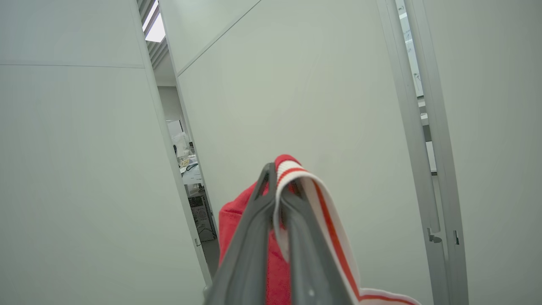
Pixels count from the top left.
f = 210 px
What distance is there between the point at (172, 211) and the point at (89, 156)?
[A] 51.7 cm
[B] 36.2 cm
[B]
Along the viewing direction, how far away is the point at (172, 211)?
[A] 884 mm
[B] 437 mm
[A]
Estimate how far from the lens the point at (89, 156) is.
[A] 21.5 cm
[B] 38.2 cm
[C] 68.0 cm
[C]
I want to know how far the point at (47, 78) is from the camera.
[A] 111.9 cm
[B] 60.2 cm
[B]
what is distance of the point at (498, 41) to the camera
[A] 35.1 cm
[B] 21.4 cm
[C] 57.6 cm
[A]
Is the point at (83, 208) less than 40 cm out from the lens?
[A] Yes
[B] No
[B]
